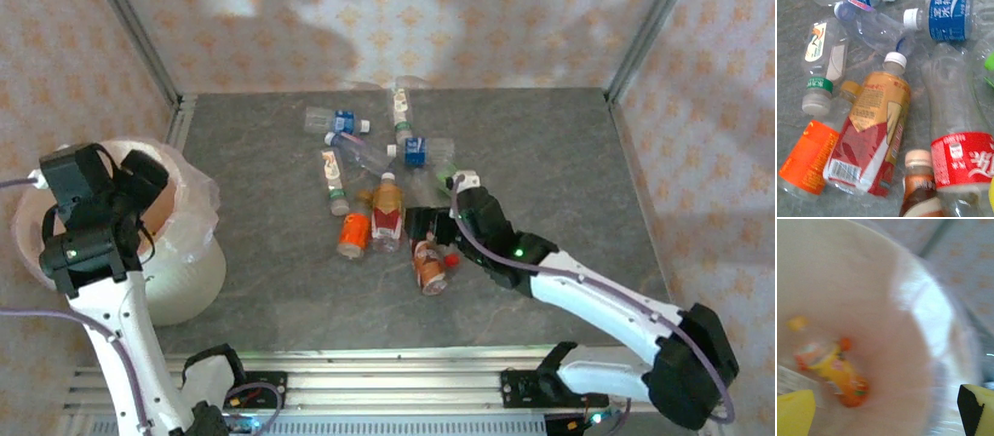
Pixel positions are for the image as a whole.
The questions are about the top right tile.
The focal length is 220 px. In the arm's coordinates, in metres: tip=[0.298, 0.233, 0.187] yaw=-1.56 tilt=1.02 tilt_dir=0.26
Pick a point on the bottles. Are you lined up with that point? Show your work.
Bottles: pixel (870, 132)
Where the gripper would land if lowered vertically: (934, 206)
Error right in the image ≈ -0.056 m
Error up in the image ≈ 0.072 m
Image right, in the arm's axes = (cos(yaw), sin(yaw)) = (cos(-1.56), sin(-1.56)) = (0.011, -1.000)
Image up, in the arm's axes = (-sin(yaw), cos(yaw)) = (1.000, 0.011)
Move = error right · image right + error up · image up = -0.056 · (0.011, -1.000) + 0.072 · (1.000, 0.011) = (0.071, 0.057) m
New position = tip + move = (0.298, 0.233) + (0.071, 0.057) = (0.369, 0.290) m
Distance to move = √(0.071² + 0.057²) = 0.091 m
Lined up (within 0.02 m)? 0.091 ≥ 0.02, so no
